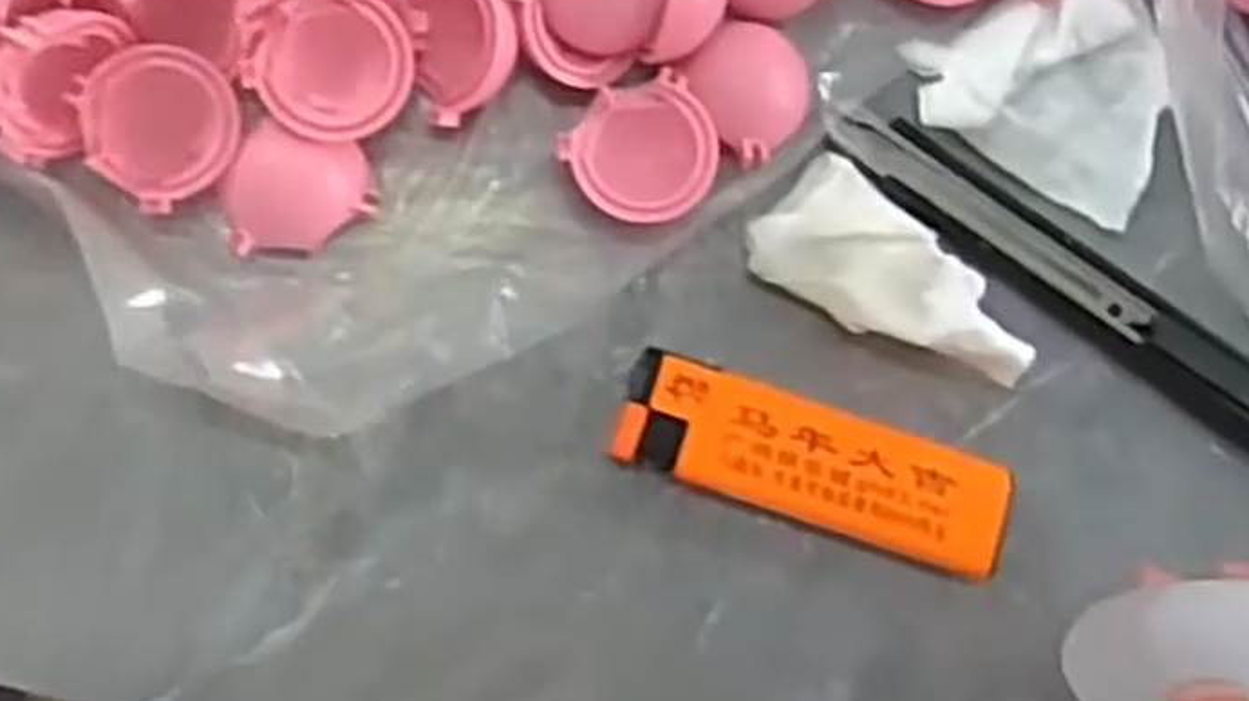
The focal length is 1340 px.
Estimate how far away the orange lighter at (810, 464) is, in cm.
27.4
